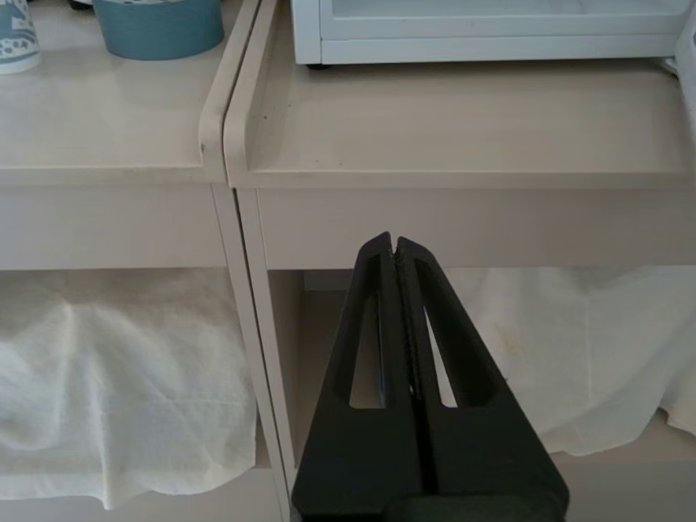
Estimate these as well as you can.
Q: From this vantage point, how far off is the surface at (253, 114)?
A: 380 mm
Q: From this vantage point, how far off is the surface at (201, 441)?
A: 689 mm
Q: From this vantage point, how far off is the surface at (272, 484)?
A: 724 mm
Q: From this vantage point, how far off is the surface at (31, 368)?
A: 646 mm
Q: From this vantage point, how far off is the surface at (83, 405)?
A: 657 mm
Q: From this vantage point, how far off is the surface at (258, 195)?
A: 377 mm
Q: Depth reading at the surface at (470, 201)?
A: 384 mm
